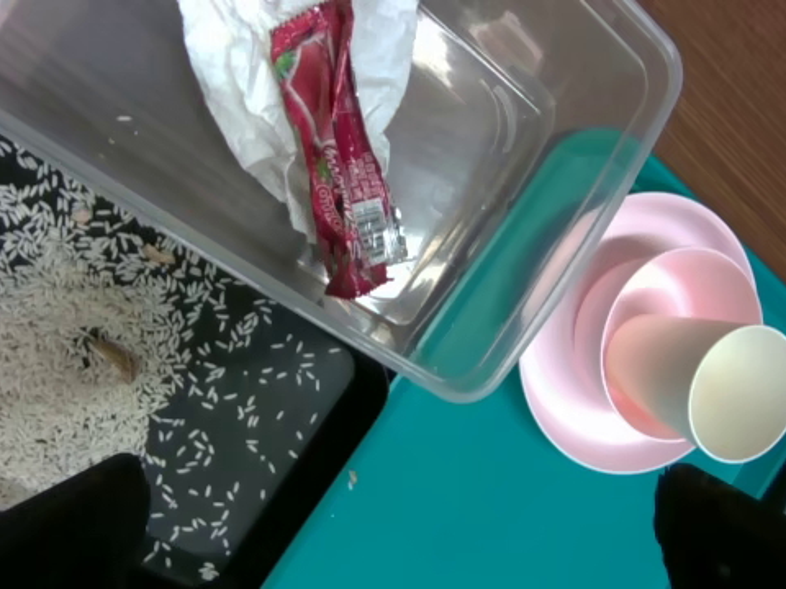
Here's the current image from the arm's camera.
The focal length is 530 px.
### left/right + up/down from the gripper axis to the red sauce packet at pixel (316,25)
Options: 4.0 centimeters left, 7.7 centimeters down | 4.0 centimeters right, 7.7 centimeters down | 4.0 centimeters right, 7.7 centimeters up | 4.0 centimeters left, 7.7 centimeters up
4.0 centimeters left, 7.7 centimeters up

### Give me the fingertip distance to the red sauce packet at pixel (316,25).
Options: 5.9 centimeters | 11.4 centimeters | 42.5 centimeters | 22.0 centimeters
22.0 centimeters

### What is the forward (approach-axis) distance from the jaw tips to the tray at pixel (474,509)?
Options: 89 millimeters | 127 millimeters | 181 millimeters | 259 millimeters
181 millimeters

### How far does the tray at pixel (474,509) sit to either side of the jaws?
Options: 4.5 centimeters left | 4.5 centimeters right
4.5 centimeters right

